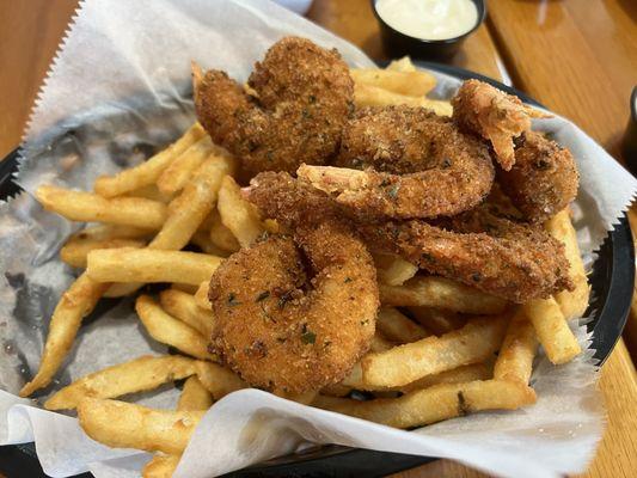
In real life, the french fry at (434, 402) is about 9 cm long.
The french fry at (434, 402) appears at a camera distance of 39 cm.
